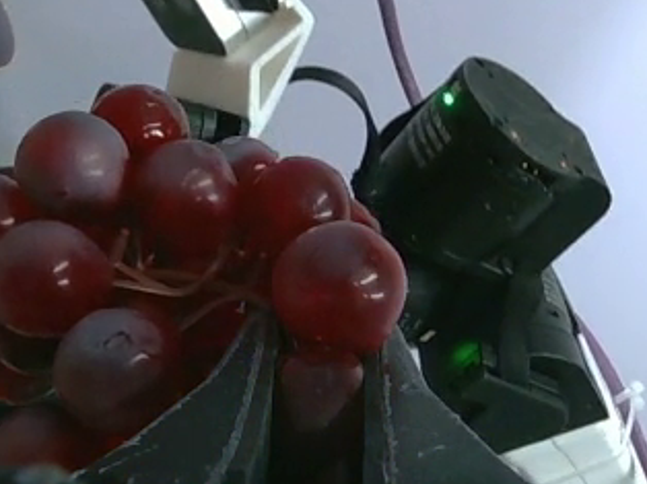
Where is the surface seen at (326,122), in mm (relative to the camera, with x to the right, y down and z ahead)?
(4, -110, 746)

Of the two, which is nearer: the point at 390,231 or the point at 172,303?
the point at 172,303

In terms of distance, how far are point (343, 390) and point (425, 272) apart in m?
0.188

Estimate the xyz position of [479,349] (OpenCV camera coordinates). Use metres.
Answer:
(0.060, 0.041, 0.307)

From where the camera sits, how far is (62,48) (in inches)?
30.09

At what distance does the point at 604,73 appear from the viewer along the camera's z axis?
2.323ft

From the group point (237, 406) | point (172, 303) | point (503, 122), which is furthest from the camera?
point (503, 122)

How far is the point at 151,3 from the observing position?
0.854 feet

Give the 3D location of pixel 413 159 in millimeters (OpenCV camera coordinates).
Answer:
(30, -28, 271)

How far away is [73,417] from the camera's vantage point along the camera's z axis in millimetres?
141

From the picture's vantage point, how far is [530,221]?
0.272 m

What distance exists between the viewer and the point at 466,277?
30.3 centimetres

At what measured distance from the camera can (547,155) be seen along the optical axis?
0.256m

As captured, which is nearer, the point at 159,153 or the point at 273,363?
the point at 273,363

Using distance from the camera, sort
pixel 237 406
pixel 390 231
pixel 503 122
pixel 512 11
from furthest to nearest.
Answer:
pixel 512 11
pixel 390 231
pixel 503 122
pixel 237 406

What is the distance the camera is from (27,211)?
15.5cm

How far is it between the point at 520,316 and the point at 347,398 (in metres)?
0.213

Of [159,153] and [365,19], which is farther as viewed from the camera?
[365,19]

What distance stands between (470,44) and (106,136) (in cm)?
60.8

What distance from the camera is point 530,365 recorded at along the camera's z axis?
31.2 cm

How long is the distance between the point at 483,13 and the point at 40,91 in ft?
1.377

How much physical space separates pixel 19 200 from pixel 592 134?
0.655m

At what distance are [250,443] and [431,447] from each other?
0.064 feet
